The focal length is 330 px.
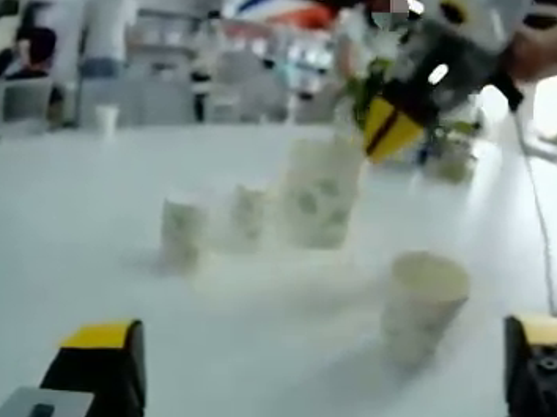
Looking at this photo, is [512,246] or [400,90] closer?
[400,90]

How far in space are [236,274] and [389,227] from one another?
0.927ft

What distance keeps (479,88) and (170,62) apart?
515.0 cm

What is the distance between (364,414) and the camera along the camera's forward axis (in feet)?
0.708

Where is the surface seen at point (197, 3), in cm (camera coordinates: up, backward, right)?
(310.4, -438.3, -134.6)

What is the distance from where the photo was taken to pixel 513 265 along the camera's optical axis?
16.91 inches

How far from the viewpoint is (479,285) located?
1.249 ft

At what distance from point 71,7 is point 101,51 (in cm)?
285.5

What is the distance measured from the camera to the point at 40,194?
0.496 meters

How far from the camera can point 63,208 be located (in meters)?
0.465

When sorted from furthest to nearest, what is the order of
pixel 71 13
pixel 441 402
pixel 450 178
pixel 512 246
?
1. pixel 71 13
2. pixel 450 178
3. pixel 512 246
4. pixel 441 402

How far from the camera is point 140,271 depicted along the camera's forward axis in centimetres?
35.9

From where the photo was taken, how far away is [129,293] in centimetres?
32.0

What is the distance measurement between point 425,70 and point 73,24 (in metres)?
5.120

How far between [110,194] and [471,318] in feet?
1.897

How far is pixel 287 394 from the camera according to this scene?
0.233m

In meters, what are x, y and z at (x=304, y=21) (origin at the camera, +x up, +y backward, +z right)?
(3.198, -5.099, 0.386)

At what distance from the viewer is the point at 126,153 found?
0.777 meters

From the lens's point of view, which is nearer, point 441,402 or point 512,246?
point 441,402

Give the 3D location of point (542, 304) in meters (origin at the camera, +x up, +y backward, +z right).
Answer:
(-0.140, -0.332, 0.344)

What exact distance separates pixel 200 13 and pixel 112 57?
3.147 m

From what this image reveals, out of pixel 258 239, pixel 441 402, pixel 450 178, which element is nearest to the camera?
pixel 441 402

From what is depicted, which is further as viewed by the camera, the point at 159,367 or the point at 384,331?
the point at 384,331
